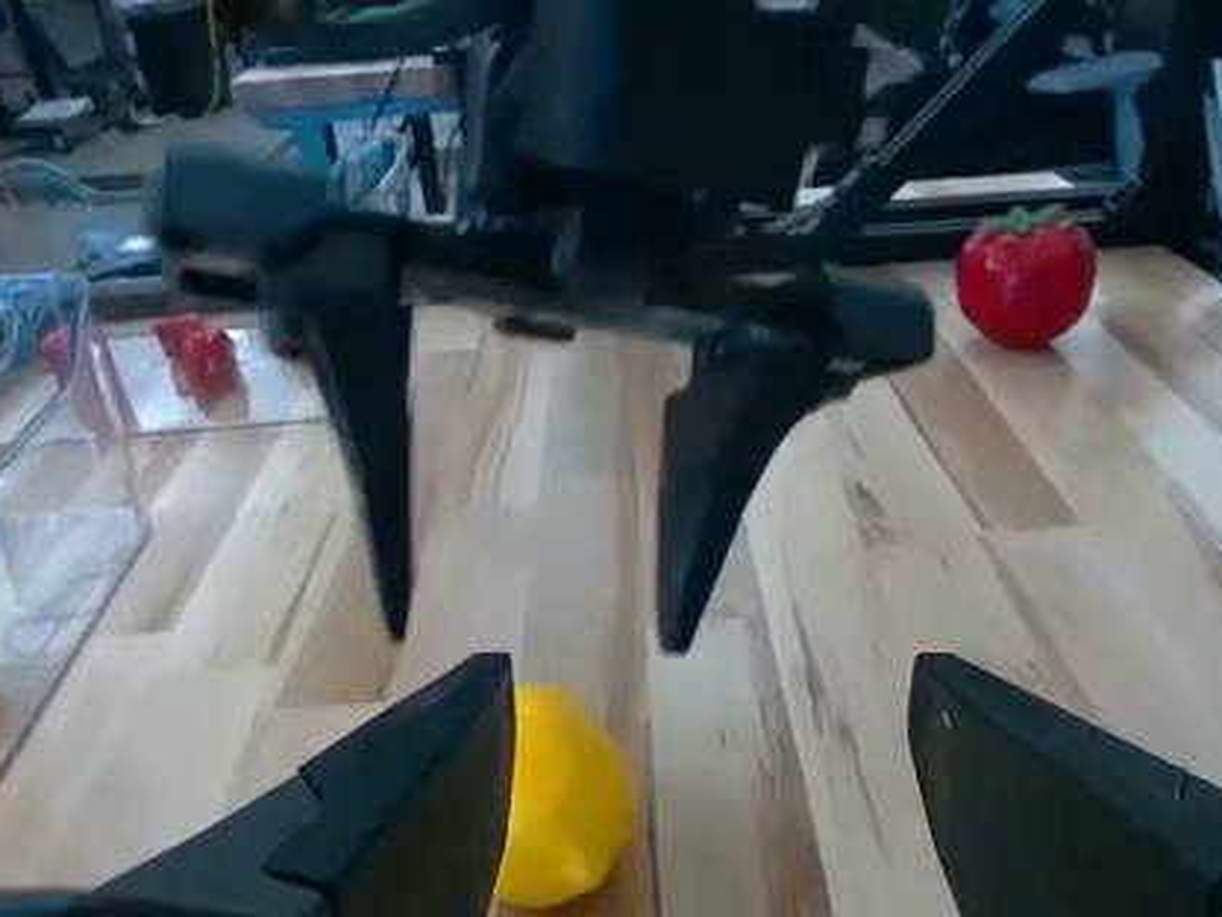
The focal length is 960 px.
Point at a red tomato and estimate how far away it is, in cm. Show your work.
Location: (1026, 263)
Endpoints: (956, 280), (1094, 280)
Apparent size = 1094 - 956 = 138 px
True size: about 6.6 cm
Distance from the camera = focal length * true size / apparent size = 960 * 6.6 / 138 = 45.9 cm
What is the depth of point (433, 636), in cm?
33.6
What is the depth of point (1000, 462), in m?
0.41
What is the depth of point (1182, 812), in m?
0.07
